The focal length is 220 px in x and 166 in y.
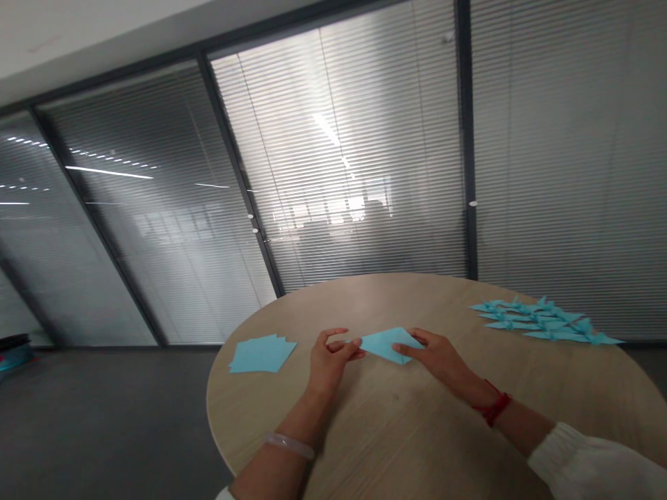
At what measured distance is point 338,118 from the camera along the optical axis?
1035 mm

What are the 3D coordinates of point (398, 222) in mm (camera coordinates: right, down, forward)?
(337, -195, 1166)

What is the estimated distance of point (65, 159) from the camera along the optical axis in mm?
1387

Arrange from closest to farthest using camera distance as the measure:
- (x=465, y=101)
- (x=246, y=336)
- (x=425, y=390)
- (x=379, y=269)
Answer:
(x=425, y=390), (x=246, y=336), (x=465, y=101), (x=379, y=269)

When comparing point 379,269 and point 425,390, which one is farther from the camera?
point 379,269

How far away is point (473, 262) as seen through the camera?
1.164 m

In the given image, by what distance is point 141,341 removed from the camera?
1924mm

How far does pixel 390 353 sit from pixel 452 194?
103.6 centimetres

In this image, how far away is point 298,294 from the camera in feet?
2.821

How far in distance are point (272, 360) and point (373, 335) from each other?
0.258m

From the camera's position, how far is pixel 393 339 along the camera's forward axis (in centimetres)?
38.5

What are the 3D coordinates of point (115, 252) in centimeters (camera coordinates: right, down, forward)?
(-161.2, 2.0, 161.8)

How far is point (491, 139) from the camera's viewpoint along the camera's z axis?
0.985 m

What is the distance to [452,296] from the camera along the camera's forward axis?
0.676 meters

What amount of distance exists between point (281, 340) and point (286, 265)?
84.6cm

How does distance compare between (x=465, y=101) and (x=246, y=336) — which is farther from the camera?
(x=465, y=101)

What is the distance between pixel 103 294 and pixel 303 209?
7.296 feet

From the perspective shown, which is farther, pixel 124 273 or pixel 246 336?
pixel 124 273

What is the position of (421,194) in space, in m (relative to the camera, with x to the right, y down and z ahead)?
(0.440, -0.368, 1.120)

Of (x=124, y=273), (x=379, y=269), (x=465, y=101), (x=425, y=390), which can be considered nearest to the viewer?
(x=425, y=390)

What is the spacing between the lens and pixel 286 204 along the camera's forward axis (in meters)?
1.216

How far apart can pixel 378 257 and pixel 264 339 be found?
0.925m

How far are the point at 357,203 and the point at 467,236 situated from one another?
0.606 m
